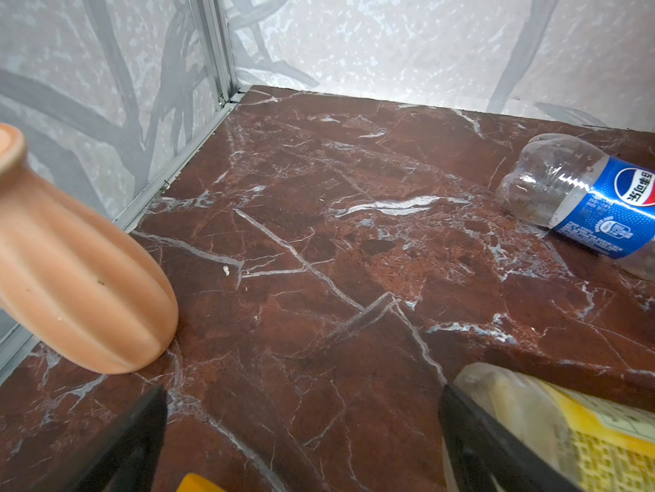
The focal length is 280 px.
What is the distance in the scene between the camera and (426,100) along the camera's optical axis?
1.300ft

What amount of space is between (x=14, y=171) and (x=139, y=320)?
7.8 cm

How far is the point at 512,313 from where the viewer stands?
0.201 m

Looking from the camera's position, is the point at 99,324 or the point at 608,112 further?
the point at 608,112

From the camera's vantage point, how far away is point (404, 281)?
8.30 inches

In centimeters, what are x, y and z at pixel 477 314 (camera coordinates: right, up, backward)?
(10.1, -4.4, -19.9)

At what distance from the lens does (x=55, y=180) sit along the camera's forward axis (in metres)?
0.228

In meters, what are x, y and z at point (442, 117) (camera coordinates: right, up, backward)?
(0.139, 0.148, -0.354)

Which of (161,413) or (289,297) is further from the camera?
(289,297)

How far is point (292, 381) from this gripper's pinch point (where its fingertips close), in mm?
76

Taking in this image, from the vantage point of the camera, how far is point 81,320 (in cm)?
10.8

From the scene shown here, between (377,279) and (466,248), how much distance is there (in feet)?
0.267

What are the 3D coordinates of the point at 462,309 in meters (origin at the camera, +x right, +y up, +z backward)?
(0.092, -0.041, -0.200)

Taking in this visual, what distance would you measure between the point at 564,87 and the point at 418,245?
0.304 m

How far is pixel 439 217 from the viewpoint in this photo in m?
0.252

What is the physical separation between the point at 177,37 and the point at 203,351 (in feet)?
1.201

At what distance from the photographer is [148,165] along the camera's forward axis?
327 millimetres

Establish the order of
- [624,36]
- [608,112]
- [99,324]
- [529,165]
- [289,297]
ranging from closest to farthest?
[99,324] < [289,297] < [529,165] < [624,36] < [608,112]

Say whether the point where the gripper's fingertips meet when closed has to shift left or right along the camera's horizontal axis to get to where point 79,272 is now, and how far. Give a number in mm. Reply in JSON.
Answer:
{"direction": "left", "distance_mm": 90}

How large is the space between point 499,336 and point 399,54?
13.26 inches

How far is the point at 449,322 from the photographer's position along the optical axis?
0.194 m

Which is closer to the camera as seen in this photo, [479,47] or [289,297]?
[289,297]

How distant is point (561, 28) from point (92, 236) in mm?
465

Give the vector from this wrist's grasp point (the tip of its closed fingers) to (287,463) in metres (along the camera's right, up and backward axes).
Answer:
(-0.012, -0.054, -0.047)

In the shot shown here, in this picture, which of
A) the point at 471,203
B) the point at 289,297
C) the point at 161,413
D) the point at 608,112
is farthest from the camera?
the point at 608,112

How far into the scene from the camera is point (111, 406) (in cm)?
14.8

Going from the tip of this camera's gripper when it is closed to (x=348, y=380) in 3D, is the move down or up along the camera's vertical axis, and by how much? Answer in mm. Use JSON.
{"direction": "down", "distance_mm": 25}
